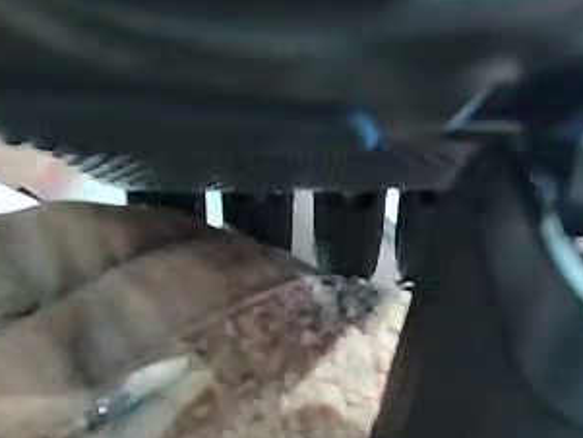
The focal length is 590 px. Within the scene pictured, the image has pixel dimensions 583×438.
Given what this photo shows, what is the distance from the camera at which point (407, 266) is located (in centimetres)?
10.4

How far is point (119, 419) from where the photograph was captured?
0.309ft

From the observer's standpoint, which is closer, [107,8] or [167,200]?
[107,8]

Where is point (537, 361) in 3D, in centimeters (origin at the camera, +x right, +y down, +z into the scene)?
(2.5, 1.4, 5.7)

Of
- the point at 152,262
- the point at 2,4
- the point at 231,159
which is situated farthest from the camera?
the point at 152,262

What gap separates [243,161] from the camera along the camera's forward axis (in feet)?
0.245

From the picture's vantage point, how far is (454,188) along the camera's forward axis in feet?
0.224

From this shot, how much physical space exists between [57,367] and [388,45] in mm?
75

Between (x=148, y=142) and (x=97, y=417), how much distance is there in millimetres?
50

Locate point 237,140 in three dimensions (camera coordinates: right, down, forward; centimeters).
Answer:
(-0.6, -0.8, 6.8)

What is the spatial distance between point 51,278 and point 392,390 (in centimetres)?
6.6

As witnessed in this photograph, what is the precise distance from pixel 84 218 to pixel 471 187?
0.253 ft

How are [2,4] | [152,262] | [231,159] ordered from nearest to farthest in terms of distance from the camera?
[2,4] < [231,159] < [152,262]

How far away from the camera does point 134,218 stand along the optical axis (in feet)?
0.383

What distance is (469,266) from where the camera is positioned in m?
0.063

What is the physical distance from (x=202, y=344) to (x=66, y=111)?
0.051m

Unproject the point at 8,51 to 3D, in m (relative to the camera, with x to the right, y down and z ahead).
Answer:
(-0.026, -0.015, 0.058)

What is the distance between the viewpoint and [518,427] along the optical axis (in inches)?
2.36

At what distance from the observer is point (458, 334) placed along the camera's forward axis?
64 mm

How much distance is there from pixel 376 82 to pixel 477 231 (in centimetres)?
1.9

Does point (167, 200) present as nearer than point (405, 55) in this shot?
No

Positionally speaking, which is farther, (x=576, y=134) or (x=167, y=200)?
(x=167, y=200)

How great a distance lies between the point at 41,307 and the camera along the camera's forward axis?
0.340 ft
